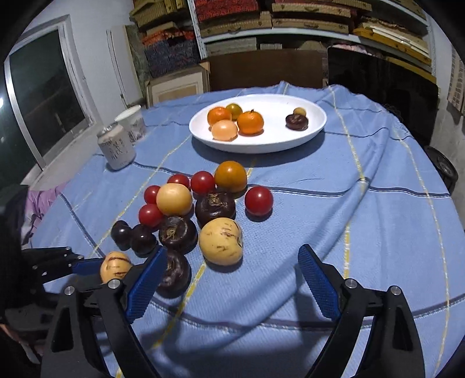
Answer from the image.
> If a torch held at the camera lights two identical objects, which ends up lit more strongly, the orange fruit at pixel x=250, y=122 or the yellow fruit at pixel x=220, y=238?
The yellow fruit
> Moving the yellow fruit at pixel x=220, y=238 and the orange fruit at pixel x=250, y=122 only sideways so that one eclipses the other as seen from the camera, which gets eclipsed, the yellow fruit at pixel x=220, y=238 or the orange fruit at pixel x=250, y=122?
The orange fruit
